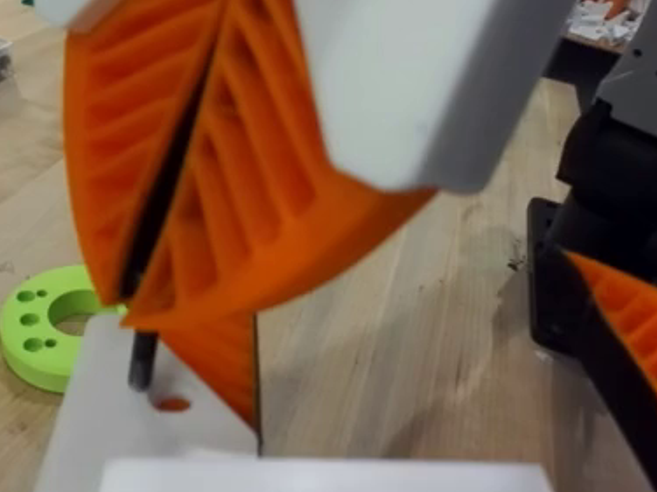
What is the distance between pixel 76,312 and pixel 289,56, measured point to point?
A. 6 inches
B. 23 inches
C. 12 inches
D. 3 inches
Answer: C. 12 inches
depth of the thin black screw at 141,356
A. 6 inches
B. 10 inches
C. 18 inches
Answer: A. 6 inches
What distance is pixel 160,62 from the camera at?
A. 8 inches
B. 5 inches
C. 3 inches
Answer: B. 5 inches
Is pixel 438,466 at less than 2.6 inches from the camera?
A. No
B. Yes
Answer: A. No
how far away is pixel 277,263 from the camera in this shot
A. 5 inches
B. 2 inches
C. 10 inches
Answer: A. 5 inches
